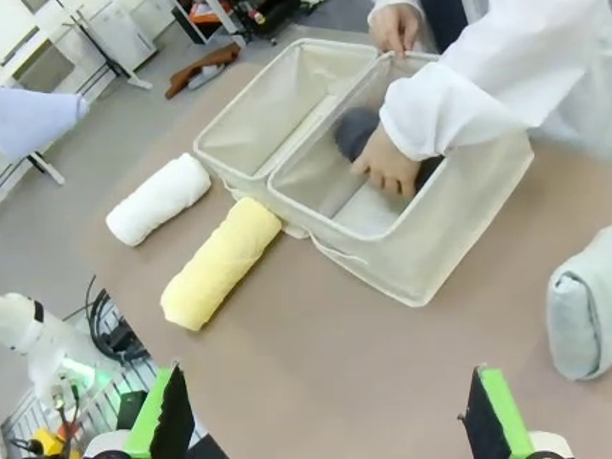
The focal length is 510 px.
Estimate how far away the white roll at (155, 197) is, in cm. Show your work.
Real size ~ 8.1 cm
Edges: (144, 183), (170, 216)
Size in the image = sqrt((170 - 144)**2 + (216 - 183)**2) = 42 px
Depth = focal length * real size / size in the image = 510 * 8.1 / 42 = 98.4 cm
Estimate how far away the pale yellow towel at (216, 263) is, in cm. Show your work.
Real size ~ 7.3 cm
Edges: (199, 250), (238, 281)
Size in the image = sqrt((238 - 199)**2 + (281 - 250)**2) = 50 px
Depth = focal length * real size / size in the image = 510 * 7.3 / 50 = 74.5 cm
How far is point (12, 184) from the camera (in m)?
3.946
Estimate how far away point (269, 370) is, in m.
0.665
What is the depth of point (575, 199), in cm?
58.5
